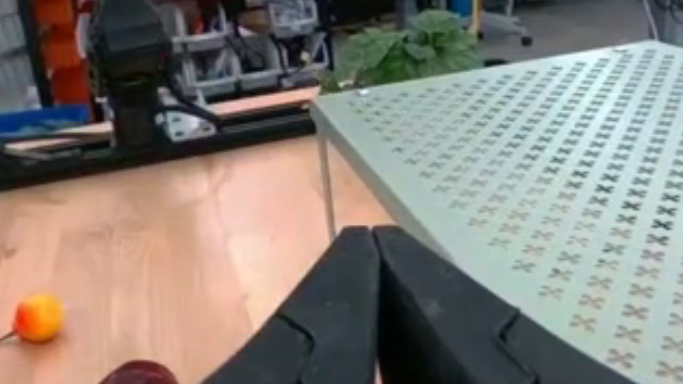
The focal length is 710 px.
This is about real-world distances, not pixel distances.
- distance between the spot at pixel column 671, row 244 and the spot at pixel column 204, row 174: 21.7 inches
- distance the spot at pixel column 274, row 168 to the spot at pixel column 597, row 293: 21.3 inches
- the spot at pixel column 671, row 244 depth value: 9.2 inches
